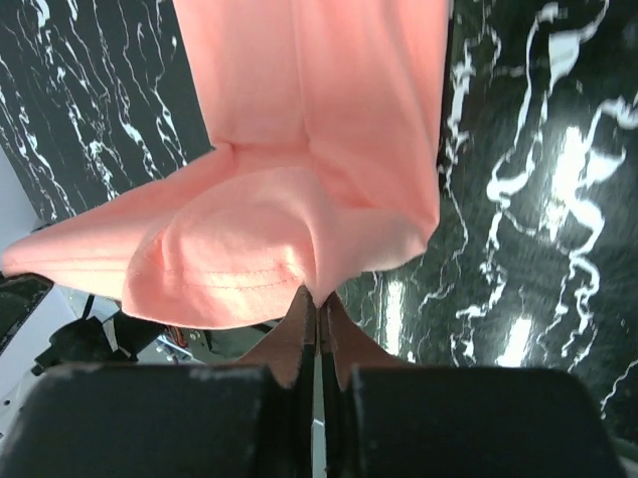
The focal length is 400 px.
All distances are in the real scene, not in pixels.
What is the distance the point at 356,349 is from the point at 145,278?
119 mm

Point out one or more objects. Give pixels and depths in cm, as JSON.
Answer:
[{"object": "cloth", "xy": [309, 129], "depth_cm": 27.5}]

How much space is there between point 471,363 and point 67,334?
1.446ft

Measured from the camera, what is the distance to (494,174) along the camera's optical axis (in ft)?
0.76

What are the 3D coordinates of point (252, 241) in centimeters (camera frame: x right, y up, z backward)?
(-2.6, -0.1, -15.2)

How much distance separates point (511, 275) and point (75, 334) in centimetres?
46.6

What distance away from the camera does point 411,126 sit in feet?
0.77

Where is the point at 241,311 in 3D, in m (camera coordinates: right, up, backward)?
(-0.032, -0.030, -0.162)

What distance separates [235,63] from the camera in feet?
0.93

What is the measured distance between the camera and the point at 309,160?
0.28m

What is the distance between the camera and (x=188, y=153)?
1.197 feet

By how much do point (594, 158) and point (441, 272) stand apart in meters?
0.12

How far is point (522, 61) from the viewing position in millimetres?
198

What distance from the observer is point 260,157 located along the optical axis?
302 millimetres

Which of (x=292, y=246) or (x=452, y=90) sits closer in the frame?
(x=292, y=246)

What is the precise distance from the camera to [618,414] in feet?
0.88

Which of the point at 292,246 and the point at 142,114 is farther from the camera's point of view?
the point at 142,114

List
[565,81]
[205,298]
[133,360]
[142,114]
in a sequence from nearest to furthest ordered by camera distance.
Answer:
[205,298] < [565,81] < [142,114] < [133,360]
